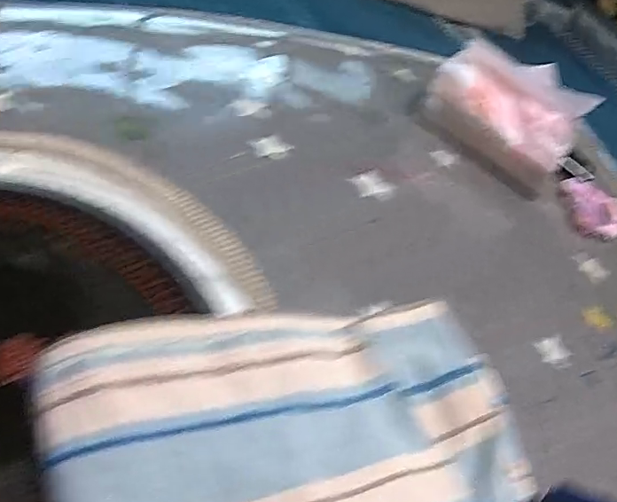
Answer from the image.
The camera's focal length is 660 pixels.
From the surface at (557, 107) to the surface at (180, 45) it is 304 mm.
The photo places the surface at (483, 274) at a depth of 420 mm.
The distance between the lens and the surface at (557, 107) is 513 mm.
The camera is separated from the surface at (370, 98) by 535 mm.
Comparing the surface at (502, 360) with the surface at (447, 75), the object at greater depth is the surface at (447, 75).
